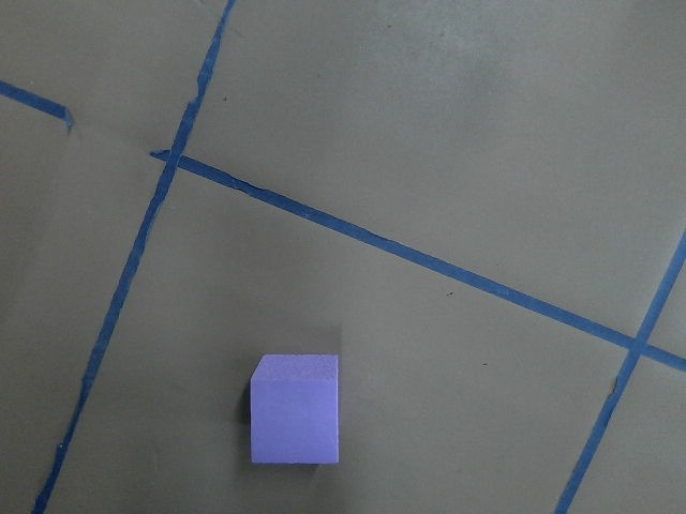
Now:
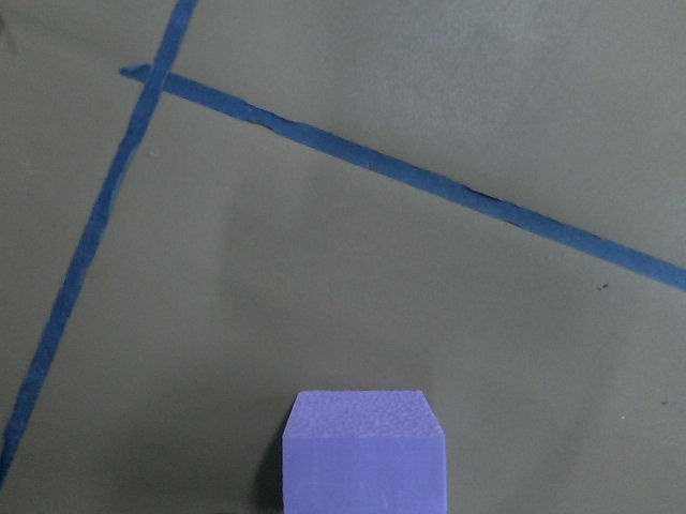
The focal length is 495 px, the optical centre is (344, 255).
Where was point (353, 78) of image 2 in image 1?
[298, 162]
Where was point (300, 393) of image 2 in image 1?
[264, 356]
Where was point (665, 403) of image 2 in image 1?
[485, 363]
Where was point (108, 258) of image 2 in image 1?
[145, 272]
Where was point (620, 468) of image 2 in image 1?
[456, 401]
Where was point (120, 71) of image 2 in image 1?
[150, 153]
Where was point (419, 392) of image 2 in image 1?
[335, 356]
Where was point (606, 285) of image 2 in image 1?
[451, 293]
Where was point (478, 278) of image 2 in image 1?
[374, 287]
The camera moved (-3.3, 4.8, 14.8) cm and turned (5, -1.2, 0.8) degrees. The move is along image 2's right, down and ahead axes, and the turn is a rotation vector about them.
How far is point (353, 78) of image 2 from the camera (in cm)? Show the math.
Same point in image 1: (298, 162)
Lens distortion: small
Without the rotation = (298, 162) rotated by (-5, 1.2, -0.8) degrees = (308, 207)
Shift in y = 207 - 78 = 129 px
Pixels from centre = 207 - 255 = -48 px
Depth = (focal length * move down - pixels from centre * move ahead) / shift = (495 * 4.8 - (-48) * 14.8) / 129 = (2376 - (-710.4)) / 129 = 3086.4 / 129 = 23.9 cm
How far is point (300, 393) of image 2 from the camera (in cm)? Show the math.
Same point in image 1: (264, 356)
Lens distortion: small
Without the rotation = (264, 356) rotated by (-5, 1.2, -0.8) degrees = (275, 403)
Shift in x = 275 - 300 = -25 px
Pixels from centre = 275 - 344 = -69 px
Depth = (focal length * move right - pixels from centre * move ahead) / shift = (495 * (-3.3) - (-69) * 14.8) / (-25) = (-1633.5 - (-1021.2)) / (-25) = -612.3 / (-25) = 24.5 cm
